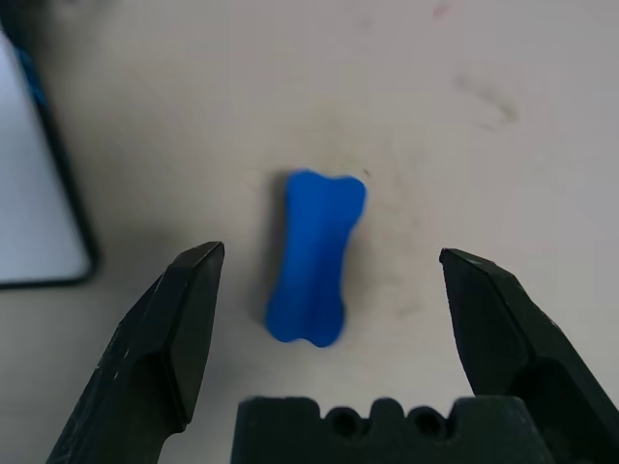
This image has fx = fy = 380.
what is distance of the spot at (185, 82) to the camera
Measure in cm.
About 17.4 centimeters from the camera.

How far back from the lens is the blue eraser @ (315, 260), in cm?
The blue eraser @ (315, 260) sits about 15.6 centimeters away.

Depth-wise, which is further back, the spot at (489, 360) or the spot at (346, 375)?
The spot at (346, 375) is further.

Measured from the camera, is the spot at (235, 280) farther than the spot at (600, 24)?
No.

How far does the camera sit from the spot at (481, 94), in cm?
17.8 centimeters or so.

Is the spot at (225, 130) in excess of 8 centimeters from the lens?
Yes.

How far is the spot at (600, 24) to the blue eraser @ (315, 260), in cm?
My estimate is 18.6 centimeters.

